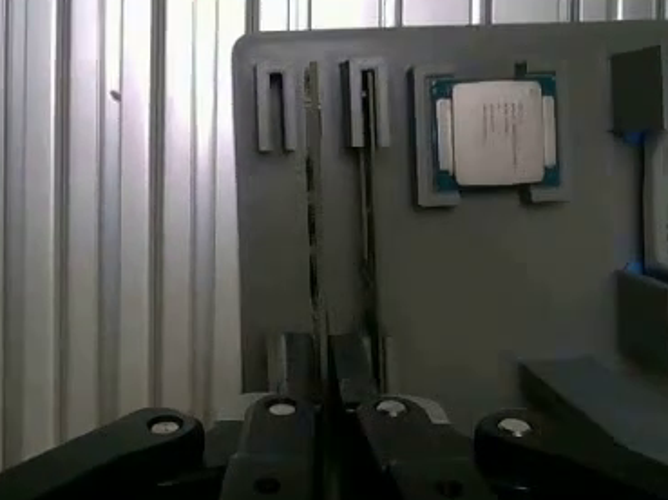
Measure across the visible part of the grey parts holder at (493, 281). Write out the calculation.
Real size: about 17.3 cm
Opposite edges: (239, 233), (639, 222)
Size in pixels = sqrt((639 - 239)^2 + (233 - 222)^2) = 400 px
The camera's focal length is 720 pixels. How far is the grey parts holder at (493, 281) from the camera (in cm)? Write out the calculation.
Distance = focal length * real size / size in pixels = 720 * 17.3 / 400 = 31.1 cm
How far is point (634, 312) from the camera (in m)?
0.292
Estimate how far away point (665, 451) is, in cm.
20.1
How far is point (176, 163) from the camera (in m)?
0.304
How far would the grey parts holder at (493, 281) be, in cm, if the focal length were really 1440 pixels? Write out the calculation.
Distance = focal length * real size / size in pixels = 1440 * 17.3 / 400 = 62.3 cm
